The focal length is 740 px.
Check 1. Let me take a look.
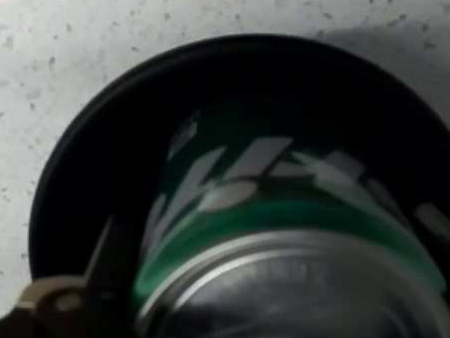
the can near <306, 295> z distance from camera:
0.13m
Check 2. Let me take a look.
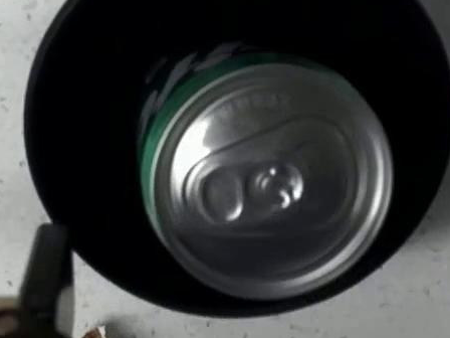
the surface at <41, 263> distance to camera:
0.13m
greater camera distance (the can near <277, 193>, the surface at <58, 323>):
The can near <277, 193>
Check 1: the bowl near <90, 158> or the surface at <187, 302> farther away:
The bowl near <90, 158>
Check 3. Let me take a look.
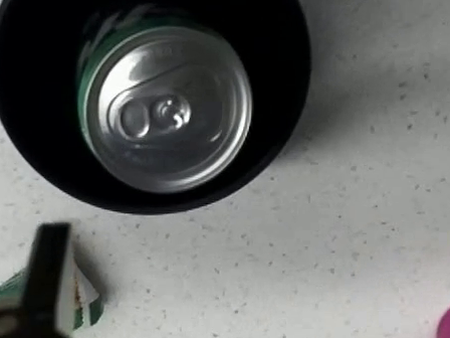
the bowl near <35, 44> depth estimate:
0.29m
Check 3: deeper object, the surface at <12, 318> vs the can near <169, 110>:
The can near <169, 110>
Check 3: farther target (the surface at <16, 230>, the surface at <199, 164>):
The surface at <16, 230>
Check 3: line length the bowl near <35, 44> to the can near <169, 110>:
0.08m
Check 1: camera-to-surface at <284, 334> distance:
0.13m
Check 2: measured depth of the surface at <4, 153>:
0.28m
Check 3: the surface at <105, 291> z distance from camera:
0.40m
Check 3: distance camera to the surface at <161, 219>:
0.38m
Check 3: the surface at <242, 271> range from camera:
0.41m
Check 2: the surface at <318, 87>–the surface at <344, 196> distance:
0.03m
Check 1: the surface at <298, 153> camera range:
0.16m
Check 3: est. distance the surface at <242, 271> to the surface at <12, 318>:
0.30m
